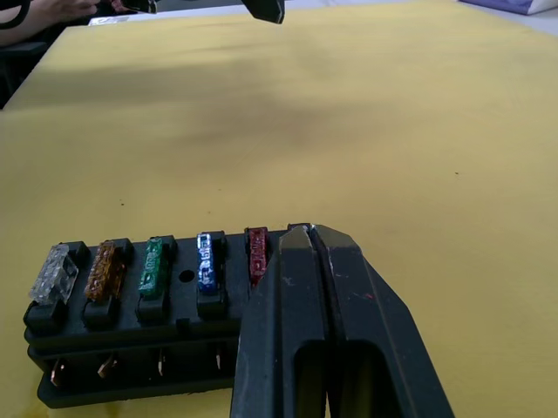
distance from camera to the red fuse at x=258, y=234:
12.2 centimeters
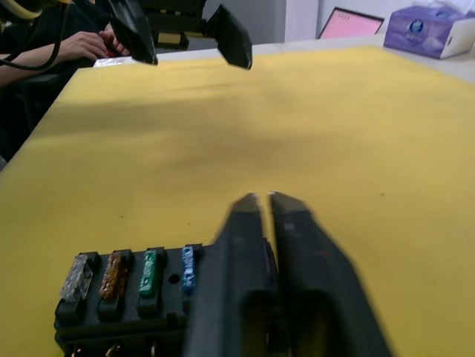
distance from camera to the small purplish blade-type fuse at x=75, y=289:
10.9 centimeters
